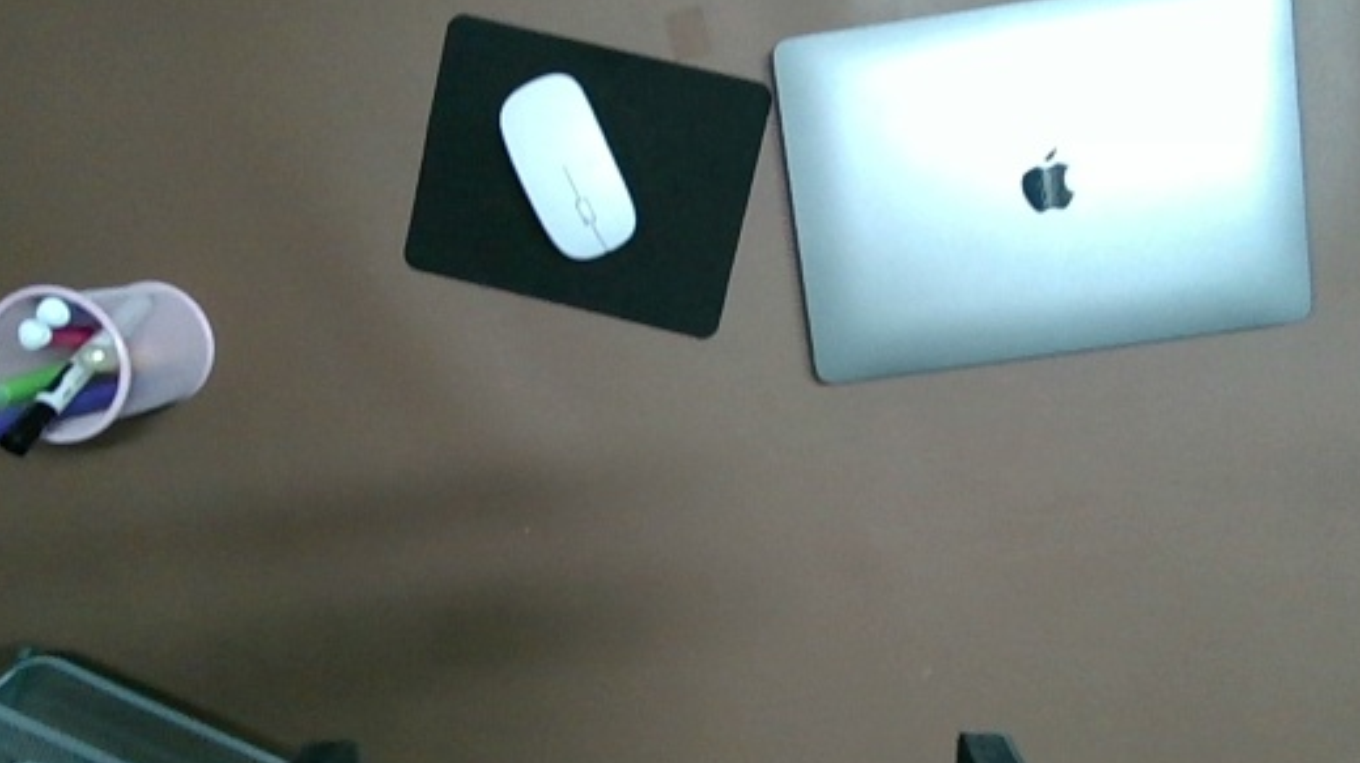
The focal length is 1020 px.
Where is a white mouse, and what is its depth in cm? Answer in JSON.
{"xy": [547, 124], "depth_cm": 61.1}
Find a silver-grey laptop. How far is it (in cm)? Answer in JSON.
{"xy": [1042, 176], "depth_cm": 61.0}
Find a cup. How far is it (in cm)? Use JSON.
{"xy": [163, 351], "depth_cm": 62.3}
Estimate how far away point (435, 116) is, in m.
0.634
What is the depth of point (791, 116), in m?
0.615
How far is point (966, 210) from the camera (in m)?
0.616
